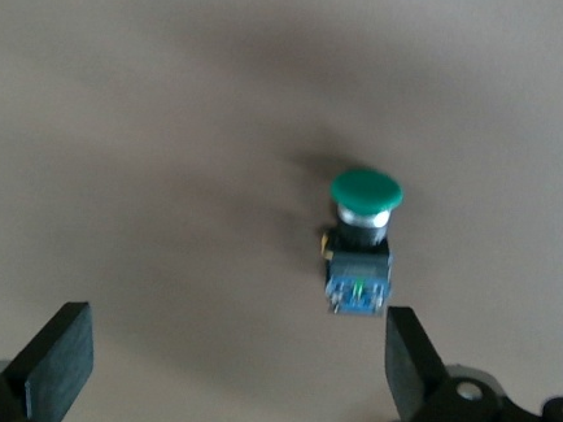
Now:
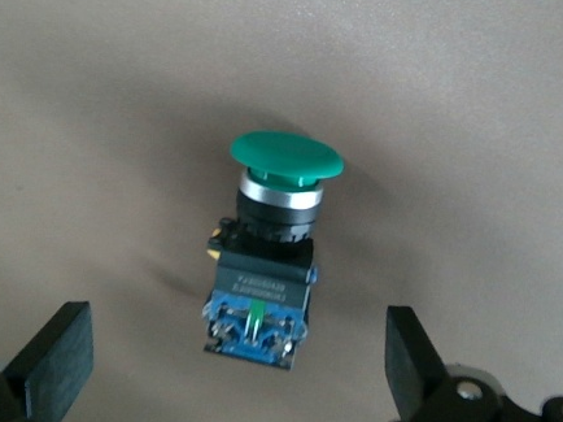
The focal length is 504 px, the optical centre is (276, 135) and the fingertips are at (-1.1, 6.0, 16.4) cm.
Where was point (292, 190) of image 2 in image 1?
[372, 215]
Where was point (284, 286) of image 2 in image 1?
[375, 268]
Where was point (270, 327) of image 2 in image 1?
[368, 293]
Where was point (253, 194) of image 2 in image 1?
[348, 220]
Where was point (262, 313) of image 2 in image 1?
[362, 284]
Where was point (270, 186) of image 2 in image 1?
[358, 215]
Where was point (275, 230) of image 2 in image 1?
[365, 240]
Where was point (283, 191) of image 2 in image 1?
[367, 217]
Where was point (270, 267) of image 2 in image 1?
[364, 258]
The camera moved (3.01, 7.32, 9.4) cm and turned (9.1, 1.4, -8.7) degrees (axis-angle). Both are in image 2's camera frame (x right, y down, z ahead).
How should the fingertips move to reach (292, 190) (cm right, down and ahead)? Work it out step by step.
In image 1: (372, 215)
Lens distortion: small
With the camera's turn undone = (372, 215) rotated by (-9.1, -1.4, 8.7) degrees = (343, 313)
Parallax in y = 313 − 190 = 123 px
Pixels from centre = 313 − 135 = 178 px
Depth = (focal length × move down − pixels from centre × move ahead) ÷ parallax = (504 × 7.32 − 178 × 9.4) ÷ 123 = (3689.28 − 1673.2) ÷ 123 = 2016.08 ÷ 123 = 16.4 cm
Right of the camera = (x − centre x) × depth ÷ focal length = (292 − 276) × 16.4 ÷ 504 = 0.5 cm
Down from the camera = (y − centre y) × depth ÷ focal length = (190 − 135) × 16.4 ÷ 504 = 1.8 cm
From the fingertips = (right, down, depth) − fingertips = (0.5, 1.8, 16.4) − (-1.1, 6.0, 16.4) = (1.6, -4.2, 0.0) cm
Between the fingers? no
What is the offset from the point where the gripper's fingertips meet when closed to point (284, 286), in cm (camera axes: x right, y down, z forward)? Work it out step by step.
In image 1: (375, 268)
Lens distortion: small
With the camera's turn undone = (375, 268) rotated by (-9.1, -1.4, 8.7) degrees = (339, 371)
Parallax in y = 371 − 286 = 85 px
Pixels from centre = 371 − 135 = 236 px
Depth = (focal length × move down − pixels from centre × move ahead) ÷ parallax = (504 × 7.32 − 236 × 9.4) ÷ 85 = (3689.28 − 2218.4) ÷ 85 = 1470.88 ÷ 85 = 17.3 cm
Right of the camera = (x − centre x) × depth ÷ focal length = (284 − 276) × 17.3 ÷ 504 = 0.3 cm
Down from the camera = (y − centre y) × depth ÷ focal length = (286 − 135) × 17.3 ÷ 504 = 5.2 cm
From the fingertips = (right, down, depth) − fingertips = (0.3, 5.2, 17.3) − (-1.1, 6.0, 16.4) = (1.4, -0.8, 0.9) cm
Between the fingers? maybe
